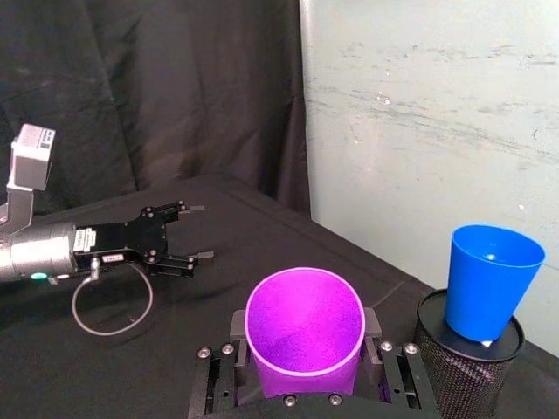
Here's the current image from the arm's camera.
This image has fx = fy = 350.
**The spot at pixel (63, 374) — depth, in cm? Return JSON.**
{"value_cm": 37.2}

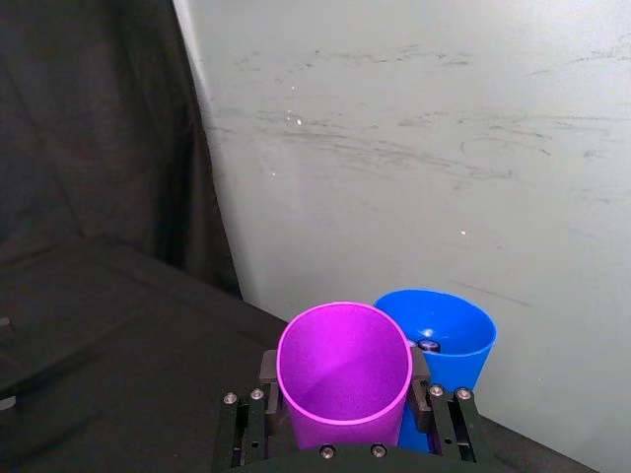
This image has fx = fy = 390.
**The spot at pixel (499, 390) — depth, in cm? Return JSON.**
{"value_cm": 65.8}

